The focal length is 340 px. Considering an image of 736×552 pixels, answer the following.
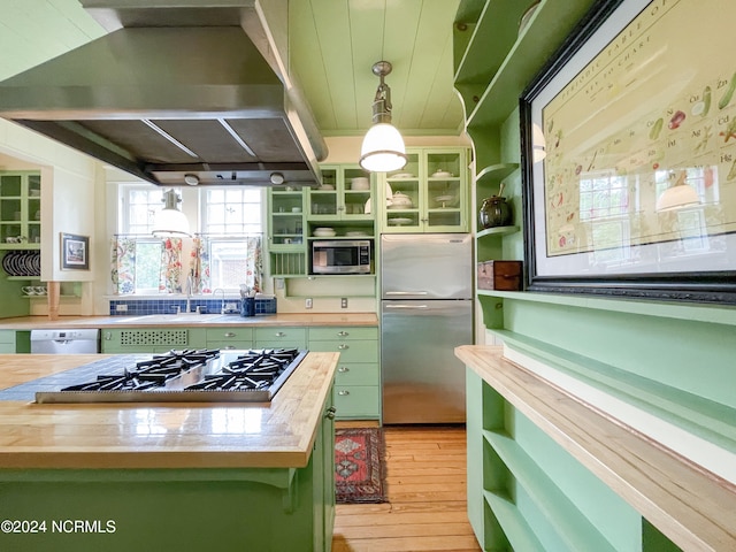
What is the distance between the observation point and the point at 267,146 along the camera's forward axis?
135 centimetres

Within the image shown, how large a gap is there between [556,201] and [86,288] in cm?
443

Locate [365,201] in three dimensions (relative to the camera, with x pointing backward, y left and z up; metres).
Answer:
(-3.44, 0.03, 0.75)

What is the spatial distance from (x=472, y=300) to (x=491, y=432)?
5.49 ft

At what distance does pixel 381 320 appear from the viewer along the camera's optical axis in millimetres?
2990

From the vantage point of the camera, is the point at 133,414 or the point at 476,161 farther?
the point at 476,161

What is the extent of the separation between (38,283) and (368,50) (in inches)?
161

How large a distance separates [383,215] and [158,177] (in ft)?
6.26

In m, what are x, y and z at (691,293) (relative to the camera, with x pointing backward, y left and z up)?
(-0.63, -0.60, -0.03)

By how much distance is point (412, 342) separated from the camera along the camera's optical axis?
9.77 feet

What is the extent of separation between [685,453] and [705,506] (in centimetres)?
17

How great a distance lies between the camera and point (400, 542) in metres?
1.69

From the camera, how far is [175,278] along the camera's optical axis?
11.7 ft

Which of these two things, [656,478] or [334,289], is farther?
[334,289]

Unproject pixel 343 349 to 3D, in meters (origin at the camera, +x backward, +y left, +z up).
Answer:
(-2.99, 0.22, -0.64)

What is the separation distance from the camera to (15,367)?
1557 millimetres

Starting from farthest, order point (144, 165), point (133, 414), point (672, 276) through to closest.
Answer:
1. point (144, 165)
2. point (133, 414)
3. point (672, 276)

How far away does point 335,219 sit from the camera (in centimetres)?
326

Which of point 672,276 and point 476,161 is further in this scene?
point 476,161

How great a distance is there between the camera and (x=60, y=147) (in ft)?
10.7

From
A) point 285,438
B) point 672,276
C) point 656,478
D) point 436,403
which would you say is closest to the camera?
point 656,478

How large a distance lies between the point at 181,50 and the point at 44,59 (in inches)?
84.4

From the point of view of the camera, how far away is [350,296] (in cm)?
360
